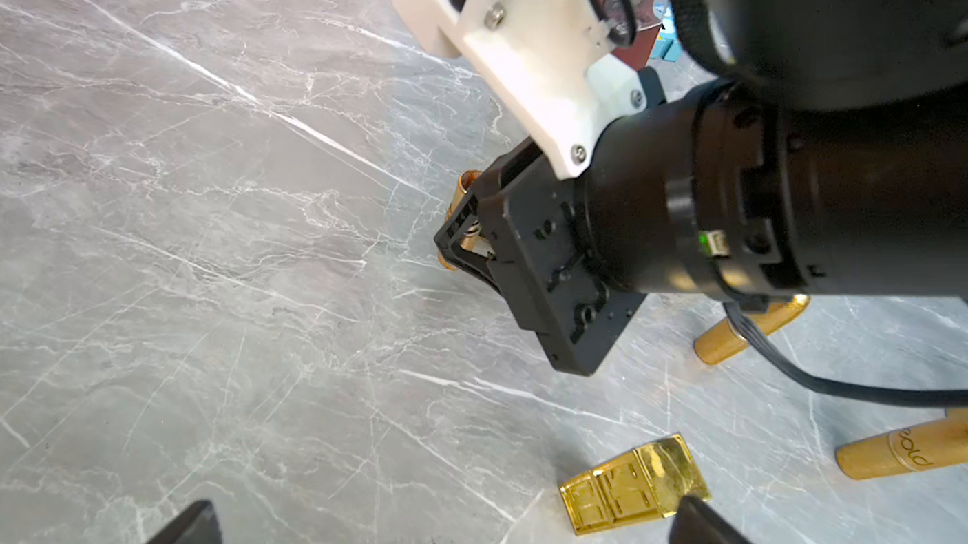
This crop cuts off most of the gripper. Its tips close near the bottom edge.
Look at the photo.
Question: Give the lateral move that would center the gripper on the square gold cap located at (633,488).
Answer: 2.7 in to the right.

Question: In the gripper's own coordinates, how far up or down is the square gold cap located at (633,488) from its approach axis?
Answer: 2.5 in down.

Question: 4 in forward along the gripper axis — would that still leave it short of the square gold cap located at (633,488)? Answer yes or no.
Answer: No.

